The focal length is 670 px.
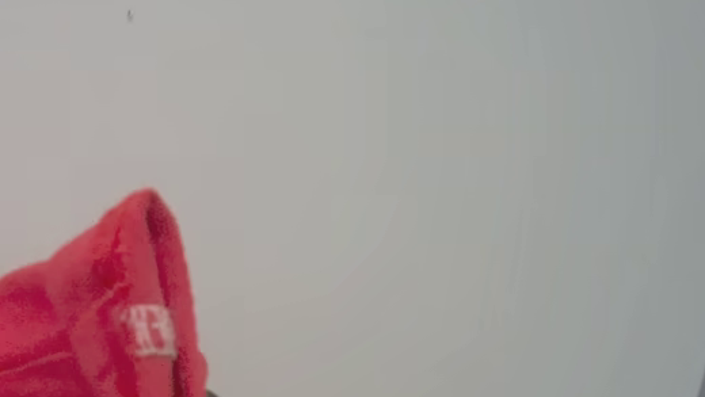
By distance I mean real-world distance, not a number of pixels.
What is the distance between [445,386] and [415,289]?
0.047m

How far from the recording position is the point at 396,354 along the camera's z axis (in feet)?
0.964

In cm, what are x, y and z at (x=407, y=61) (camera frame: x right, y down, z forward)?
(2.4, -6.5, 35.8)

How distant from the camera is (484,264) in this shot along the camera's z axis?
1.015 feet

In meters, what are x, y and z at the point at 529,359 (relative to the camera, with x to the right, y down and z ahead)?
(0.074, 0.071, 0.315)

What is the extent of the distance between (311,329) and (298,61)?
0.136 metres

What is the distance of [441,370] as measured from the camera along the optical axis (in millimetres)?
302

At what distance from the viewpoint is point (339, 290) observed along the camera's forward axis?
280mm

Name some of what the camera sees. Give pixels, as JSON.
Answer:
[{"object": "small label", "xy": [148, 331]}]

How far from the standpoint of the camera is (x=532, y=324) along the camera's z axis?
1.026ft

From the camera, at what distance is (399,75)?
14.00 inches

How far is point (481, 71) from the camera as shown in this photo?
14.50 inches

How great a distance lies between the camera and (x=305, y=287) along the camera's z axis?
0.902ft
